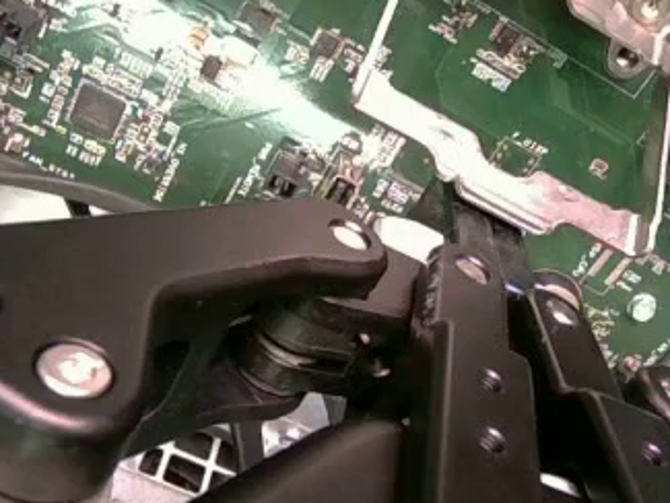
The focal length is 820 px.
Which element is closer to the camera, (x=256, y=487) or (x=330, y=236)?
(x=256, y=487)

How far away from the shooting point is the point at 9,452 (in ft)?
0.22

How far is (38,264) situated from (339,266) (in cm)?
3.9

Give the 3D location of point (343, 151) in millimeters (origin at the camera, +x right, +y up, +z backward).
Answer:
(2, 24, -200)

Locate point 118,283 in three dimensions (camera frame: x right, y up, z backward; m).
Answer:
(-0.022, -0.003, -0.084)

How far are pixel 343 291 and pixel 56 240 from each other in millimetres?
38

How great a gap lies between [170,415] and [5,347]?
0.03 m

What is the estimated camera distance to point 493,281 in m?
0.12

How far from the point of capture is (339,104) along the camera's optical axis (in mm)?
194

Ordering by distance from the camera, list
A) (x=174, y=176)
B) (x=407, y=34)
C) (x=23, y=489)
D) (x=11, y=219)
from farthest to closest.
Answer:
1. (x=11, y=219)
2. (x=174, y=176)
3. (x=407, y=34)
4. (x=23, y=489)

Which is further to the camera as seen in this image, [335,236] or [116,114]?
[116,114]

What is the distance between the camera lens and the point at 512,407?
0.294 feet

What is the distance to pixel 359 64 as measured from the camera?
0.618ft

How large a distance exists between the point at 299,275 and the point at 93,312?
0.03 metres

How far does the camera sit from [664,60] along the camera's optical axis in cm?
17.9

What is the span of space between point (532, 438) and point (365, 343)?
3.3 cm

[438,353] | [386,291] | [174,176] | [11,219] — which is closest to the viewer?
[438,353]

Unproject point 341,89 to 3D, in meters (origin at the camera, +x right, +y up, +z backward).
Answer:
(0.002, 0.038, -0.192)

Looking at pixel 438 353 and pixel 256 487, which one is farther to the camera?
pixel 438 353

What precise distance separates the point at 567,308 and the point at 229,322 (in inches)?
2.30

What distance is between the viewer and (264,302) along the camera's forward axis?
10.5 centimetres

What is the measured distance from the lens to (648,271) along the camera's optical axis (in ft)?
0.69

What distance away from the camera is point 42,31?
191mm
